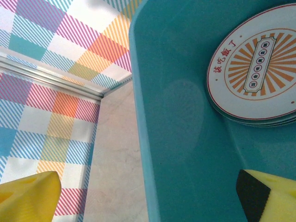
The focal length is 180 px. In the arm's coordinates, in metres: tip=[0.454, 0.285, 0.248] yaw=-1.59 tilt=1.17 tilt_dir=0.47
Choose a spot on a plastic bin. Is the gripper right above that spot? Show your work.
Plastic bin: at (185, 139)
Where the gripper would land: (283, 196)
Error right in the image: about -0.048 m
Error up in the image: about 0.059 m
Image right, in the arm's axes = (cos(yaw), sin(yaw)) = (cos(-1.59), sin(-1.59)) = (-0.019, -1.000)
Image up, in the arm's axes = (-sin(yaw), cos(yaw)) = (1.000, -0.019)
Move = error right * image right + error up * image up = -0.048 * (-0.019, -1.000) + 0.059 * (1.000, -0.019) = (0.060, 0.047) m
New position = tip + move = (0.454, 0.285) + (0.060, 0.047) = (0.514, 0.332) m
Length of the move = sqrt(0.060^2 + 0.047^2) = 0.076 m
Lined up (within 0.02 m)? 0.076 >= 0.02, so no
